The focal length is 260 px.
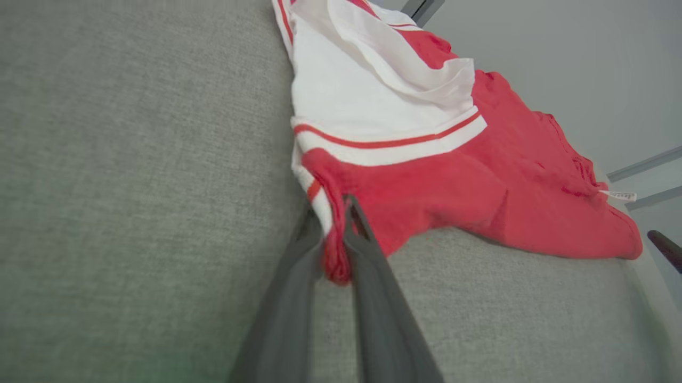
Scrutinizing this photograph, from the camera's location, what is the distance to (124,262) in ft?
0.255

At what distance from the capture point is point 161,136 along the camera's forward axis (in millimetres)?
98

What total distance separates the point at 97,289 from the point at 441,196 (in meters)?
0.142

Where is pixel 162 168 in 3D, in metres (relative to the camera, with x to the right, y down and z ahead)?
(-0.064, -0.006, 0.093)

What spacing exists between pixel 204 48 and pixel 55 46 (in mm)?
56

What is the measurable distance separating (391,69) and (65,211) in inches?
6.99

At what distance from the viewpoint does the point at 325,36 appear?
165 millimetres

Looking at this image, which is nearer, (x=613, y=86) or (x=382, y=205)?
(x=382, y=205)

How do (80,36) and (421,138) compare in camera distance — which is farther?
(421,138)

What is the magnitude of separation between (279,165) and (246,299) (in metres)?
0.055

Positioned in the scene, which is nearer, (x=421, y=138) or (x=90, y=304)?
(x=90, y=304)

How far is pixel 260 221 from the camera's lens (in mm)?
102

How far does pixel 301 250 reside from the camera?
76 millimetres

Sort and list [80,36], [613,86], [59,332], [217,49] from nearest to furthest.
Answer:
[59,332] < [80,36] < [217,49] < [613,86]

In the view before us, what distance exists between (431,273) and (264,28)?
0.165 metres

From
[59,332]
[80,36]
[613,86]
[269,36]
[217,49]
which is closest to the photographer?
[59,332]

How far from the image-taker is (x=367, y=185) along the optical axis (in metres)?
0.124

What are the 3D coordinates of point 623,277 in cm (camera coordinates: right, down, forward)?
(28.6, 9.5, 25.0)

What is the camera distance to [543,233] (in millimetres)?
191

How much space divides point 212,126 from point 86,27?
6.7 centimetres

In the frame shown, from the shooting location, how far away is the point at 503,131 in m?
0.239

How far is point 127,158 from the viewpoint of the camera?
89mm

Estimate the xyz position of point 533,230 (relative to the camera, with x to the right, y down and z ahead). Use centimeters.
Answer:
(13.9, 3.3, 18.5)
